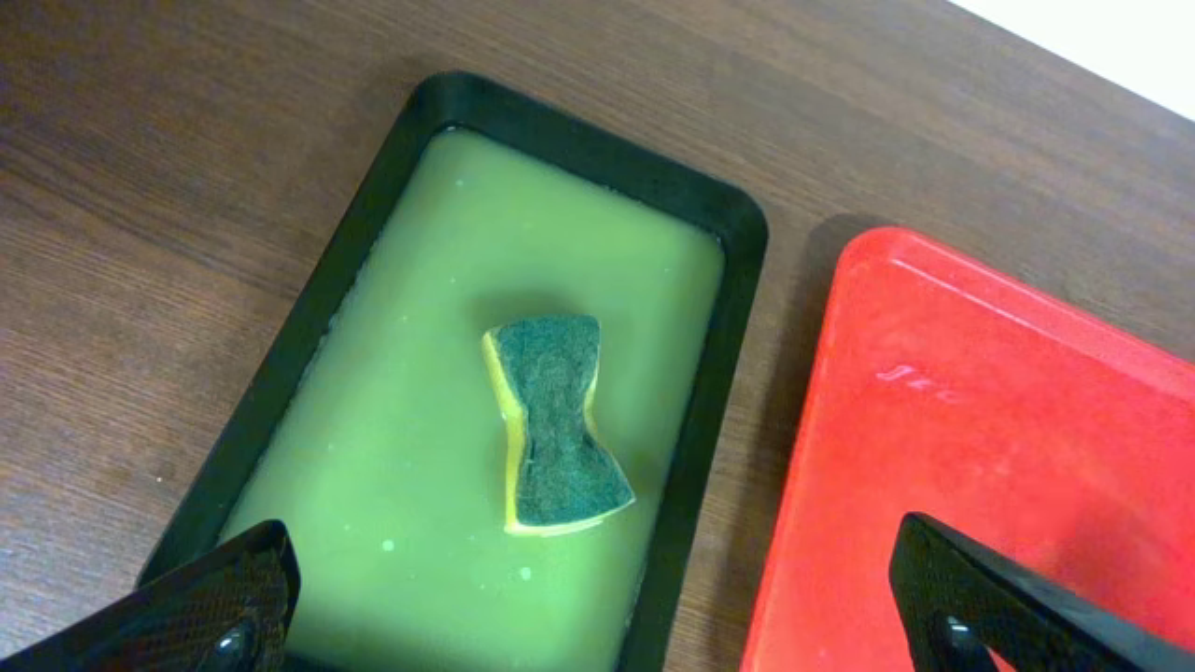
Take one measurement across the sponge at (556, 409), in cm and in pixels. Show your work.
Physical size ≈ 9.6 cm
Edge pixels: (545, 315), (572, 530)
Size in the image = sqrt((572 - 545)^2 + (530 - 315)^2) = 217 px
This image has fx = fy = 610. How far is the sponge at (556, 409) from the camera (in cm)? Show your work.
Distance = focal length * physical size / size in the image = 610 * 9.6 / 217 = 27.0 cm
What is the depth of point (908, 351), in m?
0.357
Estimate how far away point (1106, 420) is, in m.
0.377
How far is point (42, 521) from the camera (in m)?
0.234
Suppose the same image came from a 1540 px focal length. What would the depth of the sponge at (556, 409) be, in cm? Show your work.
Distance = focal length * physical size / size in the image = 1540 * 9.6 / 217 = 68.1 cm
